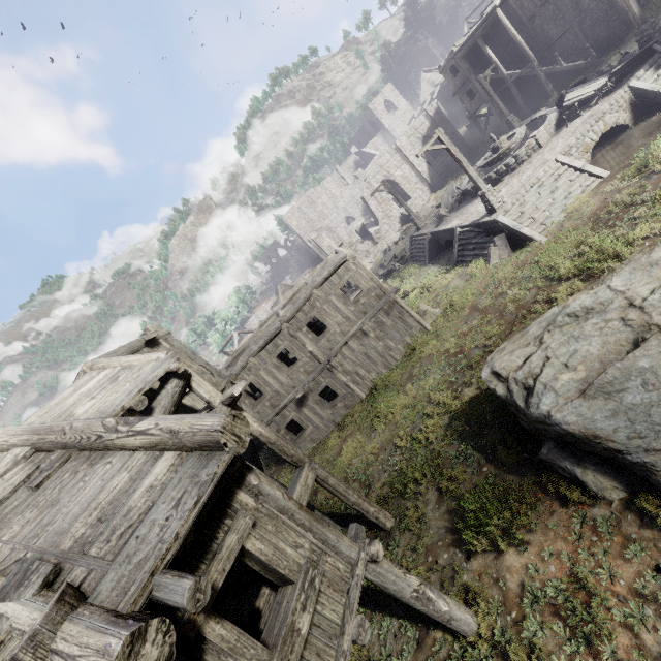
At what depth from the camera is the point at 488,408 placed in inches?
381

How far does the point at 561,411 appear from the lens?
6.21 meters

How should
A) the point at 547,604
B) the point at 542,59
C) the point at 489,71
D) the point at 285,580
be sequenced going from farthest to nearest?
the point at 542,59, the point at 489,71, the point at 547,604, the point at 285,580

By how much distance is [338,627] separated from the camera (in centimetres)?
457

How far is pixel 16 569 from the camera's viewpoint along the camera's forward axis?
11.7 feet

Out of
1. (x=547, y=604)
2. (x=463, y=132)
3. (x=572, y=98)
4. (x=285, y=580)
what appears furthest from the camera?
(x=463, y=132)

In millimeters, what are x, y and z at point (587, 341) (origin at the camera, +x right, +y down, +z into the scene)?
(5066, 214, 6523)

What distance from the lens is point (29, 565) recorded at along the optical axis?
355cm

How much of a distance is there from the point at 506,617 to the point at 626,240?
36.0 feet

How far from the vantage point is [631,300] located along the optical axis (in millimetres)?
6207

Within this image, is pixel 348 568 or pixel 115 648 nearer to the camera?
pixel 115 648

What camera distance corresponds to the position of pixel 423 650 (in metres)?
6.55

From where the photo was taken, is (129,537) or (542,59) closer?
(129,537)

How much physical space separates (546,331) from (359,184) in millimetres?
57237

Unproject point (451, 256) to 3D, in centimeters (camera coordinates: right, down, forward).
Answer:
(775, -471, 2109)

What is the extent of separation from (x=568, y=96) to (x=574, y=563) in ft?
71.1

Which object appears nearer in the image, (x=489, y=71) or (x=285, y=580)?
(x=285, y=580)

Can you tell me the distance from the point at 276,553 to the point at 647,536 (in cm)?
587

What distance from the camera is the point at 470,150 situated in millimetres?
39531

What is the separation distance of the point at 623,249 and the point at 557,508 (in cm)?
817

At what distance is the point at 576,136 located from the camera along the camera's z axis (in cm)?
1498

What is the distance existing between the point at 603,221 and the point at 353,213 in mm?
50636

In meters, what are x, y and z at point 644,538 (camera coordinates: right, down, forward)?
(5.04, 3.33, 5.29)
